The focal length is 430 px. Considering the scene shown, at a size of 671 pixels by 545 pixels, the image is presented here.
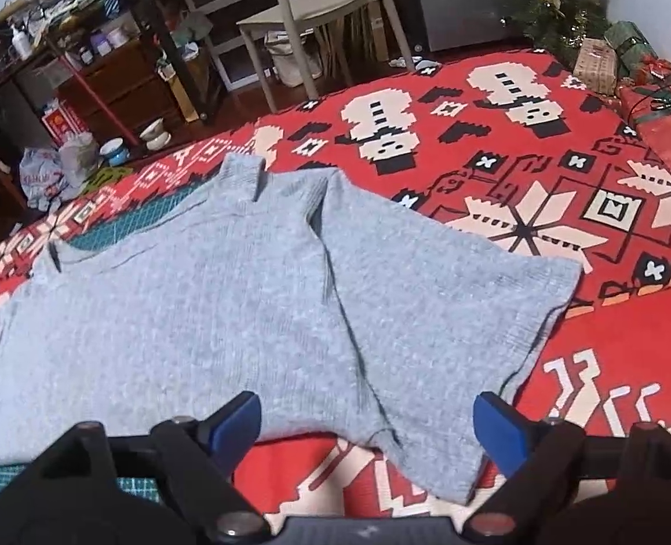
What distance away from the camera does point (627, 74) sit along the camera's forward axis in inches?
34.99

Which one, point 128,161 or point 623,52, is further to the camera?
point 128,161

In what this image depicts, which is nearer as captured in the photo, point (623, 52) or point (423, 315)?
point (423, 315)

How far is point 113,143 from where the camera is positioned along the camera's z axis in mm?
1761

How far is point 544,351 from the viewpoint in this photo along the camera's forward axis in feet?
0.623

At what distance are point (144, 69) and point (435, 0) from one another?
1209 millimetres

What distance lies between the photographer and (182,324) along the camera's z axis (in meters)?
0.269

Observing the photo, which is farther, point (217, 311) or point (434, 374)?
point (217, 311)

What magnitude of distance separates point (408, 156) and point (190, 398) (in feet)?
0.761

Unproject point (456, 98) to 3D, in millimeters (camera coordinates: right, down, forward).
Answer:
(107, -160, 357)

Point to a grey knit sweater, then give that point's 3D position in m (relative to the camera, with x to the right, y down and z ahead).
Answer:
[220,319], at (-0.073, 0.029, 0.263)

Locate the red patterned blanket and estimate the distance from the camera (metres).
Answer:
(643, 377), 0.161 metres

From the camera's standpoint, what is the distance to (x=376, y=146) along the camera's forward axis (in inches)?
13.44

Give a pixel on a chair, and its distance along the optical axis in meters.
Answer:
[313,1], 1.061 meters

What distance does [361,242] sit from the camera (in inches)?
10.55

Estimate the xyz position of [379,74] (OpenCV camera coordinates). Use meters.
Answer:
(0.156, -0.759, 1.517)

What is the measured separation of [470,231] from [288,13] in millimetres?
916

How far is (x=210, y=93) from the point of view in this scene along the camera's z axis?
1.726 metres

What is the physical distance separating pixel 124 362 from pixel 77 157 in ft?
6.426

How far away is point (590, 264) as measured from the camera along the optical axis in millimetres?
210
